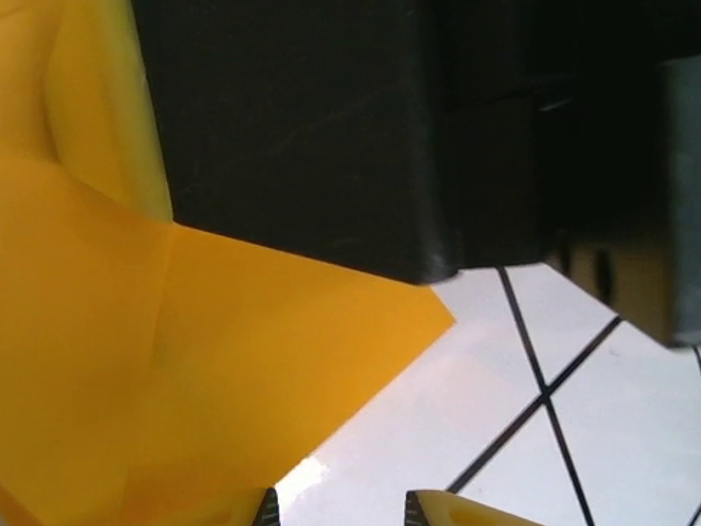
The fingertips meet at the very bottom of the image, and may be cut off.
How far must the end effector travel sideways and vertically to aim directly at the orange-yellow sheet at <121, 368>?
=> Left: 4.1 centimetres, up: 1.5 centimetres
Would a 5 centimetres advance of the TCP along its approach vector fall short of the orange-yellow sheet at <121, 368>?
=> Nope
